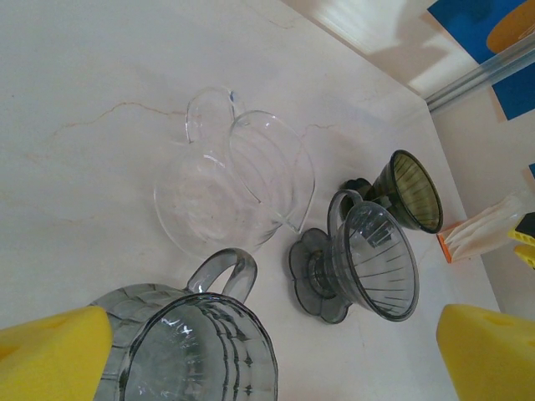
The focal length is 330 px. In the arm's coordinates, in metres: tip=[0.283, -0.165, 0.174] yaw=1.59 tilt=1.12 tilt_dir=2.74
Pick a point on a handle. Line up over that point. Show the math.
Handle: at (231, 256)
Going straight down, the gripper lands at: (107, 357)
Gap right in the picture ≈ 0.046 m
Gap up in the picture ≈ 0.057 m
Picture right, in the arm's axes = (cos(yaw), sin(yaw)) = (cos(1.59), sin(1.59)) = (-0.019, 1.000)
Picture up, in the arm's axes = (-sin(yaw), cos(yaw)) = (-1.000, -0.019)
Move = gap right · picture right + gap up · picture up = 0.046 · (-0.019, 1.000) + 0.057 · (-1.000, -0.019) = (-0.058, 0.045) m
Goal = tip + move = (0.283, -0.165) + (-0.058, 0.045) = (0.225, -0.120) m
Distance to move = √((-0.058)² + 0.045²) = 0.073 m
Lined up before the move (within 0.02 m)? 0.073 ≥ 0.02, so no
